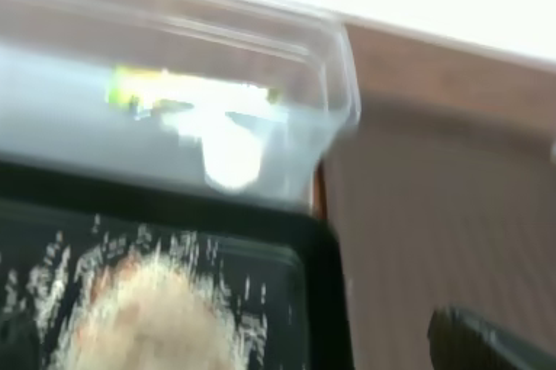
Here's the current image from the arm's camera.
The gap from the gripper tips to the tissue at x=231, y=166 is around 0.230 m.
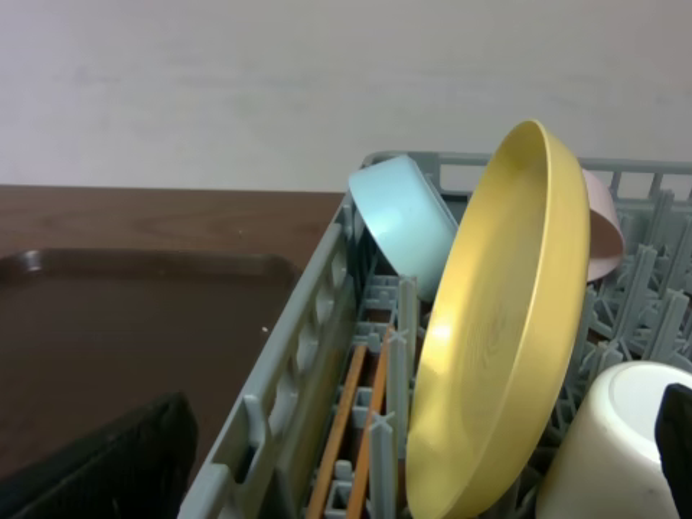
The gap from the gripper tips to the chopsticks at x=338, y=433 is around 0.191 m.
